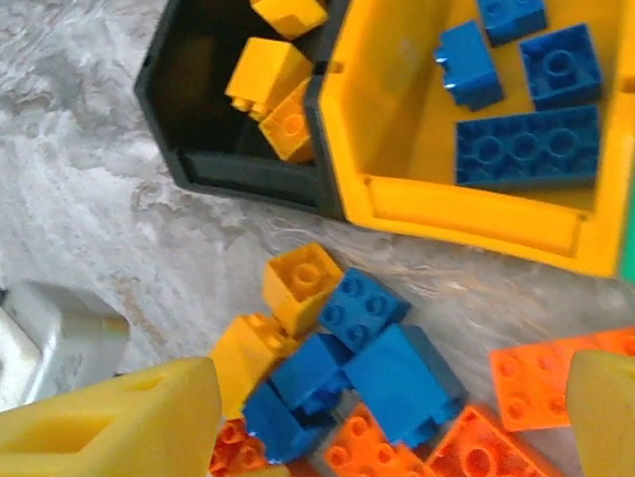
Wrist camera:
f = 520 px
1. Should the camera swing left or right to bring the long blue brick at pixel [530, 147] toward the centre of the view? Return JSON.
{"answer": "right"}
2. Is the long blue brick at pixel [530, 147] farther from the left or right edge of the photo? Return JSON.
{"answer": "left"}
